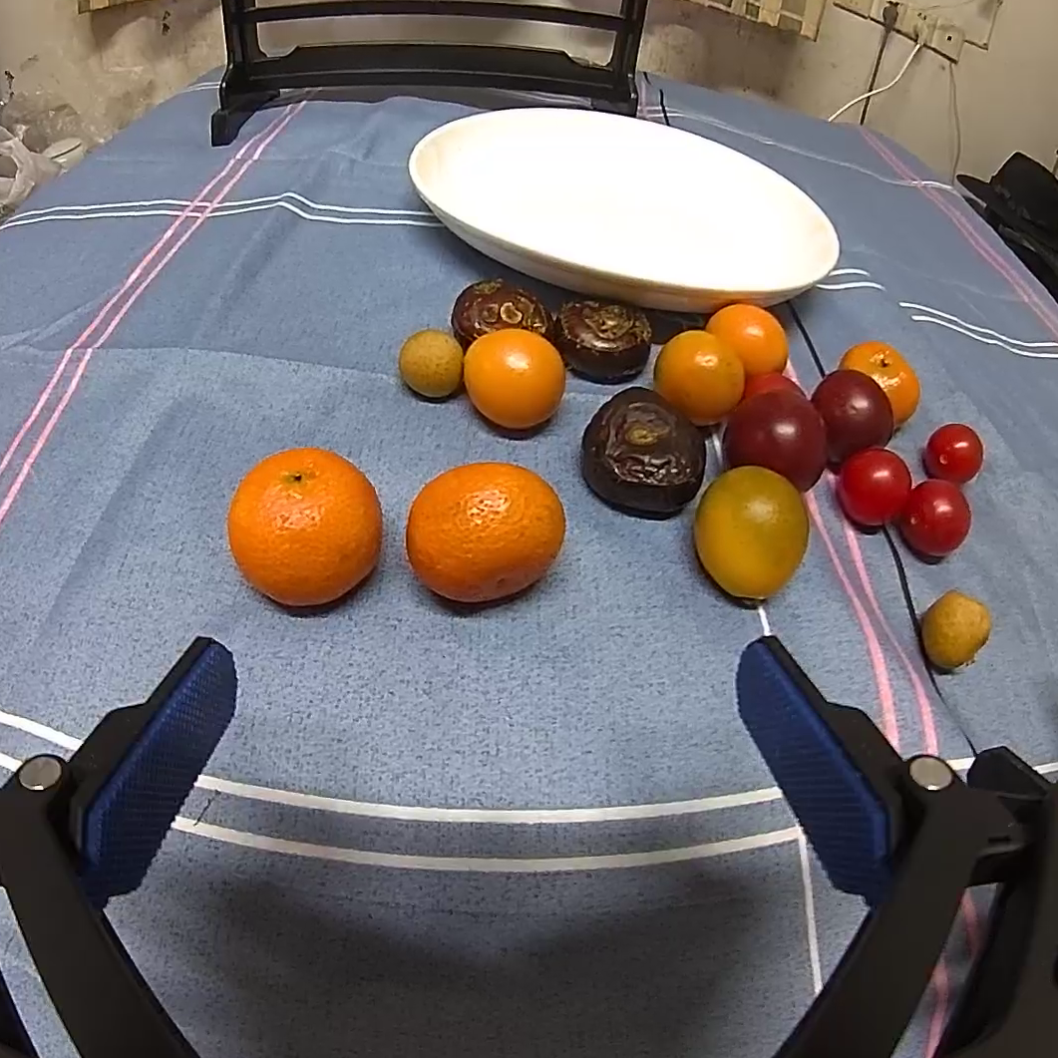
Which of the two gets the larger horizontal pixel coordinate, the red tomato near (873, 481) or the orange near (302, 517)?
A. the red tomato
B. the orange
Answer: A. the red tomato
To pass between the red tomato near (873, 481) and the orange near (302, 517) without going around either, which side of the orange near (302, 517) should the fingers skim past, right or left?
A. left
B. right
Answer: B. right
